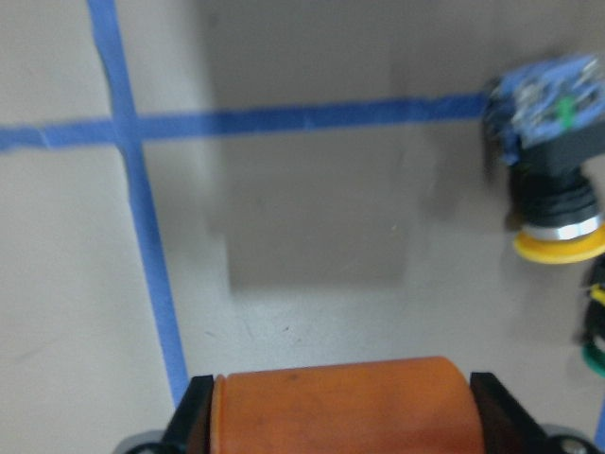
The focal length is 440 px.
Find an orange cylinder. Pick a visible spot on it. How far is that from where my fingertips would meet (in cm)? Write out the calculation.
Where the fingertips would meet: at (339, 386), depth ≈ 16.0 cm
Orange cylinder: at (406, 406), depth ≈ 13.0 cm
Ahead = object depth - fingertip depth = 13.0 - 16.0 = -3.0 cm
Right of the fingertips ≈ 1.8 cm
Down from the fingertips ≈ -0.5 cm
Total distance = sqrt(ahead^2 + right^2 + down^2) = sqrt((-3.0)^2 + 1.8^2 + (-0.5)^2) = 3.5 cm
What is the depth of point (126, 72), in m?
0.17
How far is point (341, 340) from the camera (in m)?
0.22
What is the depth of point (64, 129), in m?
0.17
